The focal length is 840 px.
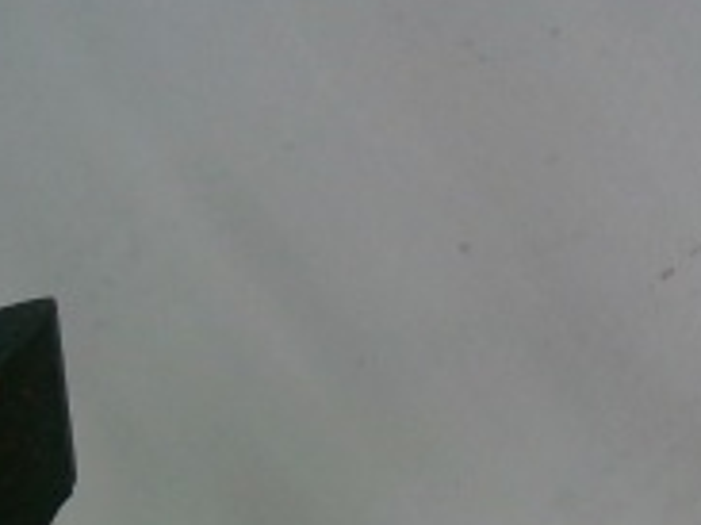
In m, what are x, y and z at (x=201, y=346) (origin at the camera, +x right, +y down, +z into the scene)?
(-0.045, 0.026, 0.254)

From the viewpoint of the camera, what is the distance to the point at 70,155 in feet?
0.84

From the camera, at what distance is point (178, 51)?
0.818 feet

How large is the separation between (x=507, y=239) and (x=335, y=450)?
81mm

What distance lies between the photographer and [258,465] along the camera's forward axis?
25.4cm

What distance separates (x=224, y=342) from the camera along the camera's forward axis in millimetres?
253

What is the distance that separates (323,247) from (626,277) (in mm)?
87

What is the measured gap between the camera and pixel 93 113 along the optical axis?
0.26m

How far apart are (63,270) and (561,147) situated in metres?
0.15

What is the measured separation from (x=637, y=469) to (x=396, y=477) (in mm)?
70

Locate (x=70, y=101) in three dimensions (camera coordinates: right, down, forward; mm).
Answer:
(-85, -49, 255)

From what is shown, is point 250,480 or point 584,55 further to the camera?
point 250,480

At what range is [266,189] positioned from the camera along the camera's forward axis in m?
0.25

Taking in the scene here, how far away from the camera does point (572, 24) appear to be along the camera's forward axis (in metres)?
0.23

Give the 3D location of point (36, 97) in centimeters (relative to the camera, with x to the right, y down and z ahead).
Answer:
(-9.6, -5.0, 25.7)

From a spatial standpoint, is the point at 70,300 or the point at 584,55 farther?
the point at 70,300

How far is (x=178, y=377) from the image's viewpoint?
25.6 centimetres

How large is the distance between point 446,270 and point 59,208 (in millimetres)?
120

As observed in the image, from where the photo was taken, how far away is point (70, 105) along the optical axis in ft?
0.84

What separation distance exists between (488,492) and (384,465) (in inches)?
1.24

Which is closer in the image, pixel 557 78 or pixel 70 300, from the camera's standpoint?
pixel 557 78
